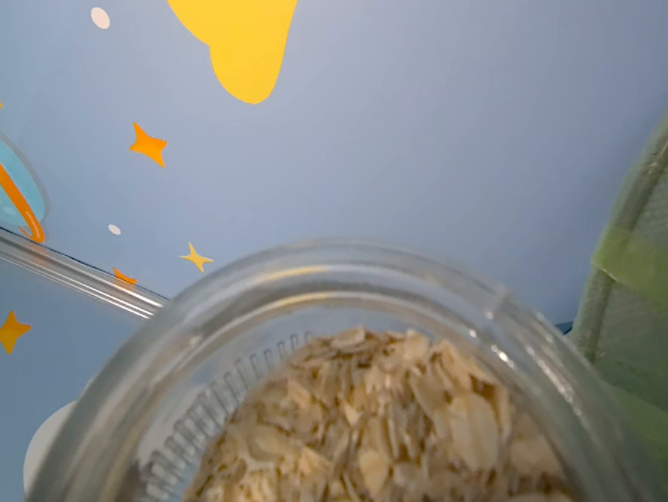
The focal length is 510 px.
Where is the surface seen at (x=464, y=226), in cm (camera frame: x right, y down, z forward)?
(14.1, -2.9, 55.1)

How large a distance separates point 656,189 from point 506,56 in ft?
0.74

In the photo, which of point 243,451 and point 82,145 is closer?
point 243,451

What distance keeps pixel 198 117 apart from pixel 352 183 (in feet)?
0.59

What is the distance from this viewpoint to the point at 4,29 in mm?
519

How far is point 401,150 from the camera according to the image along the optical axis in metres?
0.50

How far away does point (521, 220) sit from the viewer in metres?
0.53

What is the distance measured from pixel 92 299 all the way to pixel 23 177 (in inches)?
8.76

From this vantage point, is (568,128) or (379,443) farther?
(568,128)

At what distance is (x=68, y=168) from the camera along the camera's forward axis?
661 millimetres

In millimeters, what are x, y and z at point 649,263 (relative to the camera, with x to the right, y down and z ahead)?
(133, 3, 217)

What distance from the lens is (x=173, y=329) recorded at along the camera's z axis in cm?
9.3

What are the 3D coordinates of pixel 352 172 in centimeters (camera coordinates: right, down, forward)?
(1.9, -8.1, 53.7)

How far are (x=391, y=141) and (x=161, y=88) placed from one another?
250 mm

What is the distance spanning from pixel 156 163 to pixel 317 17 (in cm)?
29.1

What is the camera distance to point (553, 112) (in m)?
0.43

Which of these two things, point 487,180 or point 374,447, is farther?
point 487,180

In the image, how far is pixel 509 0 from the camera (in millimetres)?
369

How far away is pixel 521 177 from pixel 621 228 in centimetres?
27.6

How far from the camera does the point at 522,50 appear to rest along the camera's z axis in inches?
15.50

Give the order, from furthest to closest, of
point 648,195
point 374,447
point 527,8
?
point 527,8 → point 648,195 → point 374,447

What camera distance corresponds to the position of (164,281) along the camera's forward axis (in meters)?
0.79

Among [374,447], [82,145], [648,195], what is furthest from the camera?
[82,145]
